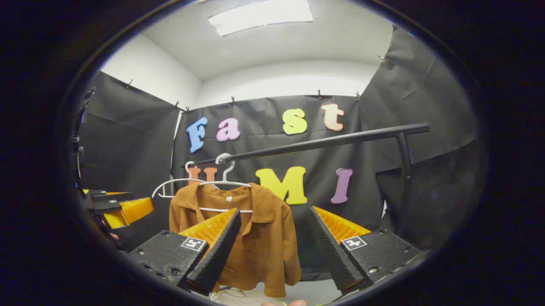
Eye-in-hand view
> Is the spot at pixel (257,228) less than 70 cm out from the lens?
Yes.
> What distance is there between the spot at pixel (248,112) and the spot at pixel (258,86)? Answer in cm.
79.4
> How far from the camera would you say the spot at pixel (309,86) is? Answer in cm.
149.3
> which of the spot at pixel (248,112) and the spot at pixel (302,149) does the camera see from farther away
spot at pixel (248,112)
> what is distance of the spot at pixel (309,187) to the camera
Answer in cm.
89.3
> I want to know how far the spot at pixel (257,228) is from the spot at pixel (309,187). Answer in cm.
63.6
> At what distance from the camera does the spot at pixel (362,103) appear? Answer in cm.
102.2
